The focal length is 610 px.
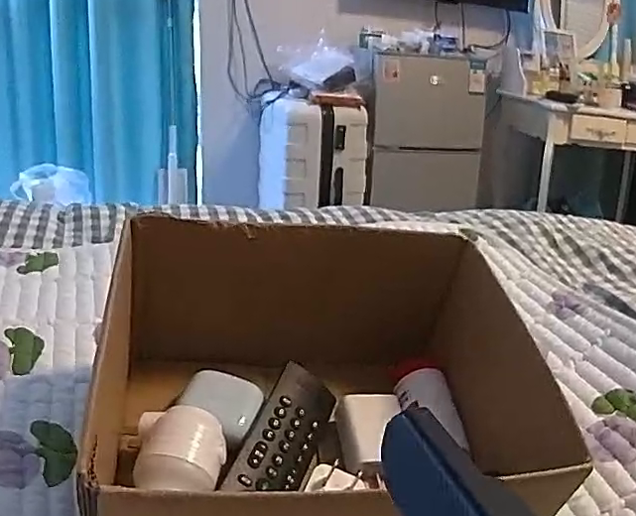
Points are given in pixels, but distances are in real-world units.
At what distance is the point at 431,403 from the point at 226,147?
1.914m

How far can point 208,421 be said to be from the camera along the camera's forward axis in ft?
1.007

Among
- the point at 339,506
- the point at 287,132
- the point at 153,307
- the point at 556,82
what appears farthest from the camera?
the point at 556,82

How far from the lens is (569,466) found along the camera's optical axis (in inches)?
9.40

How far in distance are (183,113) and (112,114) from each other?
260mm

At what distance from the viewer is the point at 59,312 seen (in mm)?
419

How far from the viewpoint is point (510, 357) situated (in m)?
0.322

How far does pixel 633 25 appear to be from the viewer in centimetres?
224.4

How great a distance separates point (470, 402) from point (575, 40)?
7.431 ft

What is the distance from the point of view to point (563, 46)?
2153 mm

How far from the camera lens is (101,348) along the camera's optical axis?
0.239 metres

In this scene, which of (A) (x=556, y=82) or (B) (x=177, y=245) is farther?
(A) (x=556, y=82)

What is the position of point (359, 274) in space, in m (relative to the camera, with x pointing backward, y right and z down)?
(-0.385, 0.027, 0.010)

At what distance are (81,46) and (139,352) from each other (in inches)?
76.57

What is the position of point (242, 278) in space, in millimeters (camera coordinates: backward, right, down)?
(-367, -45, 12)

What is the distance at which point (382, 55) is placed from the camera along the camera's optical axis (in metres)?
1.805

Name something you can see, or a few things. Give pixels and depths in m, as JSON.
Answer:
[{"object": "red-capped can", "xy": [427, 387], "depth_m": 0.369}, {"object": "white adapter", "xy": [367, 417], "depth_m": 0.352}, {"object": "small fridge", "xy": [427, 129], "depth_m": 1.909}, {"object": "black remote", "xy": [278, 437], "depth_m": 0.329}, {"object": "white bottle", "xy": [179, 447], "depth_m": 0.286}, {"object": "pale rounded case", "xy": [220, 397], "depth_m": 0.340}]
